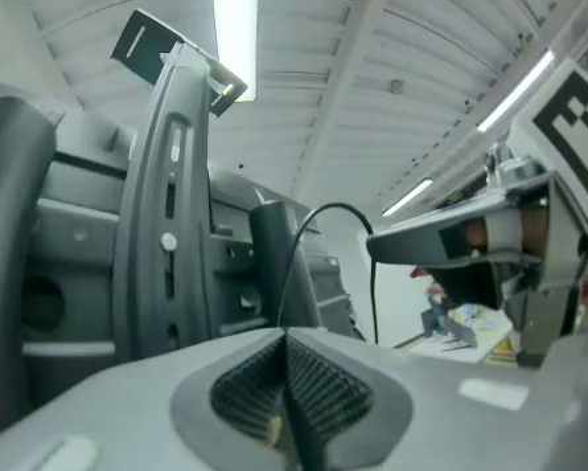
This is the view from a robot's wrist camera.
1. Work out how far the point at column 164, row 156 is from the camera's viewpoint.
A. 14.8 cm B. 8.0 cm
A. 14.8 cm
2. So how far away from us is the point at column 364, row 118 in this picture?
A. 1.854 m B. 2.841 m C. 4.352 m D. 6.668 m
A. 1.854 m
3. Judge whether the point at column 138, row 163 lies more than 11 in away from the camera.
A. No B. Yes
A. No
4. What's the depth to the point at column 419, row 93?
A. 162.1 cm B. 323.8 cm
A. 162.1 cm
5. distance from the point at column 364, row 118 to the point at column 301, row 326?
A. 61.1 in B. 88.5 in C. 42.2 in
B. 88.5 in
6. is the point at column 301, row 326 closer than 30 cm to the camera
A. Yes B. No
A. Yes
